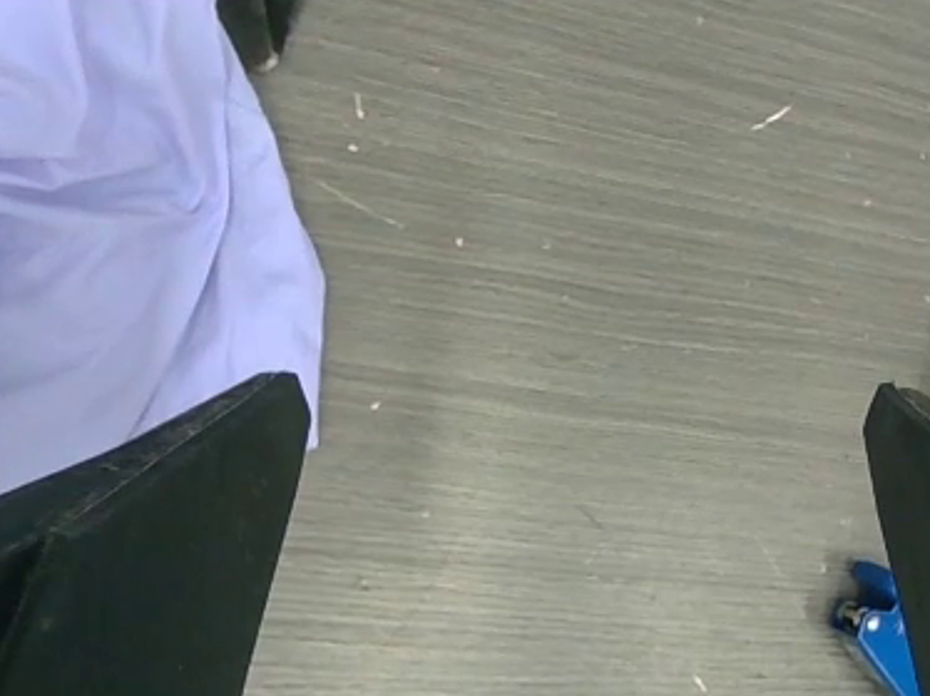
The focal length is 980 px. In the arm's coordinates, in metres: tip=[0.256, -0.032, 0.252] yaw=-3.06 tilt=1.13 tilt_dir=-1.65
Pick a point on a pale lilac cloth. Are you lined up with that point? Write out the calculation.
Pale lilac cloth: at (58, 247)
Going straight down, the gripper lands at: (383, 463)
Error right in the picture: about -0.110 m
Error up in the picture: about 0.061 m
Picture right, in the arm's axes = (cos(yaw), sin(yaw)) = (cos(-3.06), sin(-3.06)) = (-0.997, -0.082)
Picture up, in the arm's axes = (-sin(yaw), cos(yaw)) = (0.082, -0.997)
Move = error right * picture right + error up * picture up = -0.110 * (-0.997, -0.082) + 0.061 * (0.082, -0.997) = (0.115, -0.052) m
New position = tip + move = (0.256, -0.032) + (0.115, -0.052) = (0.371, -0.084) m
Length of the move = sqrt(0.115^2 + (-0.052)^2) = 0.126 m
Lined up (within 0.02 m)? 0.126 >= 0.02, so no
